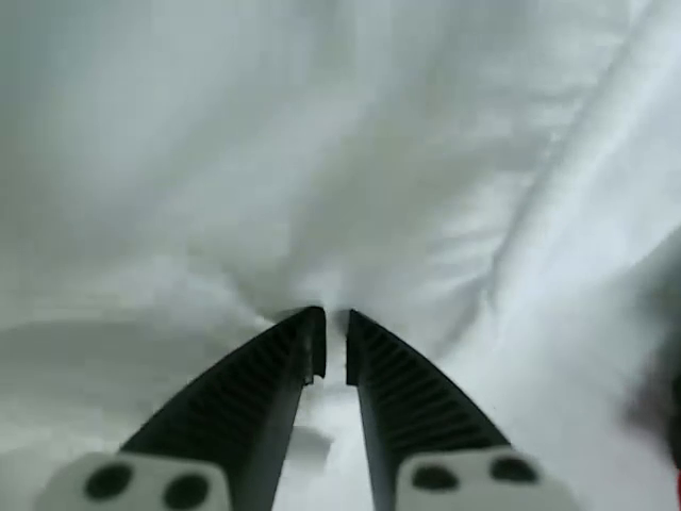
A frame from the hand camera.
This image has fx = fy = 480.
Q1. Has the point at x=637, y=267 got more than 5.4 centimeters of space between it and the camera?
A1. yep

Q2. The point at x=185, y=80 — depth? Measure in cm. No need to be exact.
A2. 11

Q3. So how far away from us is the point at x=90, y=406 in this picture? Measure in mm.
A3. 145

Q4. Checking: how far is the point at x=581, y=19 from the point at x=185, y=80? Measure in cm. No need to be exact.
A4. 9

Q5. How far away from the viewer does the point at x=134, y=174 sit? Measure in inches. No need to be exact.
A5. 5

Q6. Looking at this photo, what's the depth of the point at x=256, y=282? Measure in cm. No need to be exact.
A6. 13

